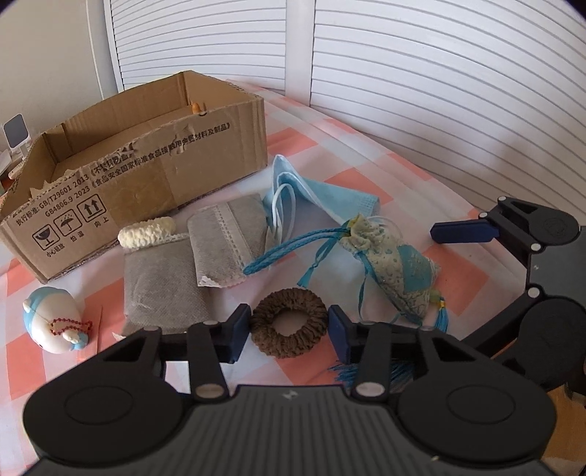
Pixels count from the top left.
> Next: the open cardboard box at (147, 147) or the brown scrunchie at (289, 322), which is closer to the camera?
The brown scrunchie.
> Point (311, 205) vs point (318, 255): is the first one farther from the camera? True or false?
True.
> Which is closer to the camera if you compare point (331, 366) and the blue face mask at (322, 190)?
Point (331, 366).
